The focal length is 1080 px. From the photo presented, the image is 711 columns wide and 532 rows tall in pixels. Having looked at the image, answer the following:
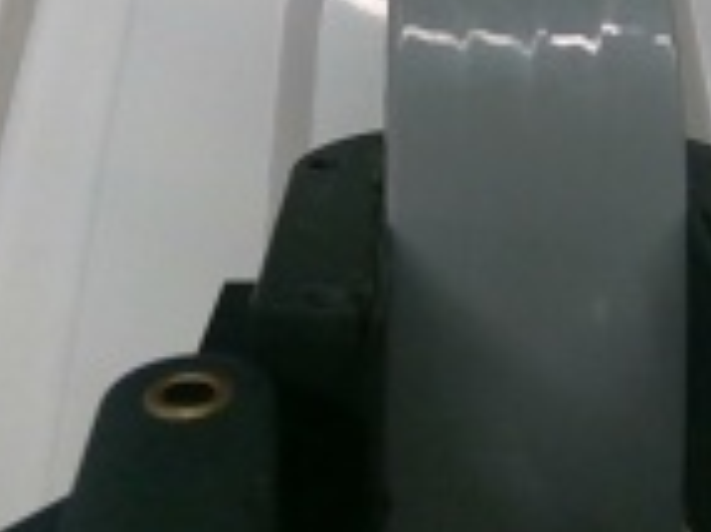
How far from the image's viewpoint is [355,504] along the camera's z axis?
0.249 ft

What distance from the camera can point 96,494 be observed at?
0.203 feet

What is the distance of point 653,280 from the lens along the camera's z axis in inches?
3.14

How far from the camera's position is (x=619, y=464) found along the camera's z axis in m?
0.080

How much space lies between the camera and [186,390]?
72 millimetres

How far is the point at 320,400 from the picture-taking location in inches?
2.89

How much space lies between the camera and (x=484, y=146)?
82 millimetres

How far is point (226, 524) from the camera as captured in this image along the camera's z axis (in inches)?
2.35

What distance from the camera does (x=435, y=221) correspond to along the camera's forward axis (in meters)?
0.082
